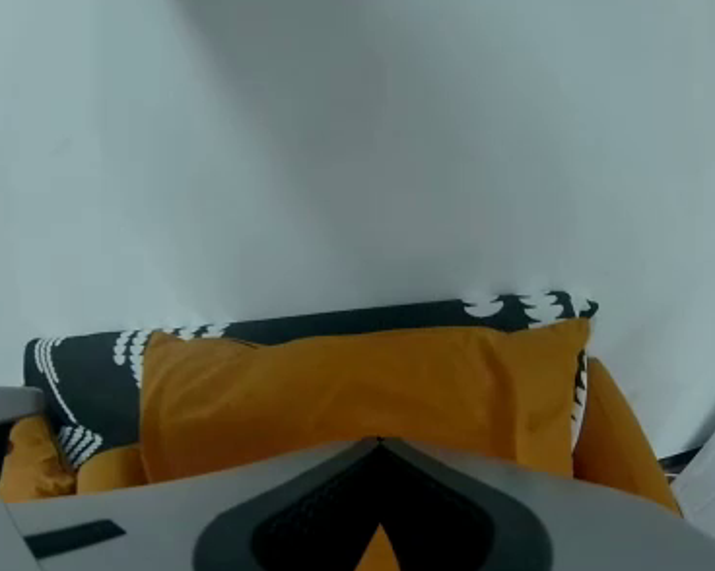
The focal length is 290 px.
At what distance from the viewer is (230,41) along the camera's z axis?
0.766ft

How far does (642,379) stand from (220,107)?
0.654m

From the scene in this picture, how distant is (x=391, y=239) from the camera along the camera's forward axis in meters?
0.305

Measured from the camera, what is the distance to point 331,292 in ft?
1.148

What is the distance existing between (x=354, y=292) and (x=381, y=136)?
0.172 metres

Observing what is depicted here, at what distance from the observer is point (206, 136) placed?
28.9 cm

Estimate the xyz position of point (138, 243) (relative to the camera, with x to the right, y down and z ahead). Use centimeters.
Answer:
(-32.4, -6.2, 38.6)

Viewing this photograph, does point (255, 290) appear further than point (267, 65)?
Yes

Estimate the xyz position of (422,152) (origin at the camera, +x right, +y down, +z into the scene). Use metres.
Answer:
(0.059, -0.125, 0.255)

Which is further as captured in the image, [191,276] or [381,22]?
[191,276]

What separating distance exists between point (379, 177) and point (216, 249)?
225mm

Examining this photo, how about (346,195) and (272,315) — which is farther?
(272,315)

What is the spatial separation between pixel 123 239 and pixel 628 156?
25.55 inches

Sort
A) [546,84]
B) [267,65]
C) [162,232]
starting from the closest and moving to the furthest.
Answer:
[546,84], [267,65], [162,232]

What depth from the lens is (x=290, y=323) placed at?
1.197ft

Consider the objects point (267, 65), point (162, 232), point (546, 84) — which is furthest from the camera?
point (162, 232)

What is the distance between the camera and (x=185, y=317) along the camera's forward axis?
428mm

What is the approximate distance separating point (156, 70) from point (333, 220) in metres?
0.271

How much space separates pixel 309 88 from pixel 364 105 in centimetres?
5.5

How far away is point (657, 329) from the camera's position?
0.267 m

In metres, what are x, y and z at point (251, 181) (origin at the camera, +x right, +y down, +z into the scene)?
(-0.117, -0.113, 0.306)

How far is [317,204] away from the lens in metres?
0.304

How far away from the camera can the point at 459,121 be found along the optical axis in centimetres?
23.4
